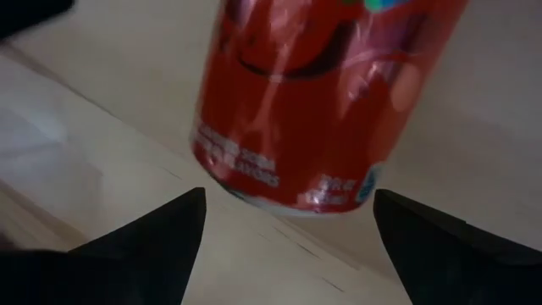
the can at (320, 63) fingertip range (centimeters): 5.9
